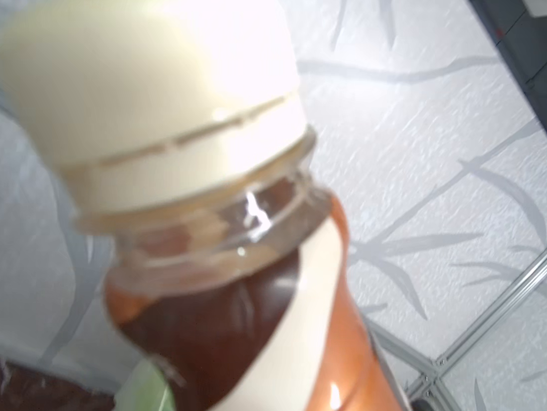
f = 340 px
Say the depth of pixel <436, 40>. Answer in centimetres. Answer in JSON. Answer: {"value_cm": 56}
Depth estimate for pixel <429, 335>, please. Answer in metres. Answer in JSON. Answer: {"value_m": 0.82}
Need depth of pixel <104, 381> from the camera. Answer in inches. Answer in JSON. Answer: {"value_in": 28}
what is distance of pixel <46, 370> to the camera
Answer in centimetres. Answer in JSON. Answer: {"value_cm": 66}
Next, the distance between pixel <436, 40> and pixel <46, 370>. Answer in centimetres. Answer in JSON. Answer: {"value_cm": 88}
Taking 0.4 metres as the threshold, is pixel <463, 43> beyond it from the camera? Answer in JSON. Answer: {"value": true}
